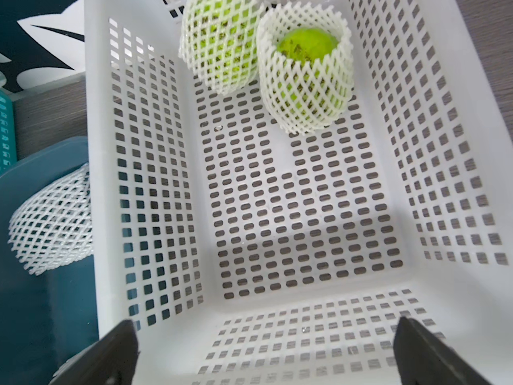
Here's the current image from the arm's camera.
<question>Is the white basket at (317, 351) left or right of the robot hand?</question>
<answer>right</answer>
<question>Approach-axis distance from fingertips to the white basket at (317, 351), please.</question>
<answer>approximately 49 mm</answer>
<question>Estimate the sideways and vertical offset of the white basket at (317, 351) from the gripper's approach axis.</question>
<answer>right: 29 mm / down: 87 mm</answer>
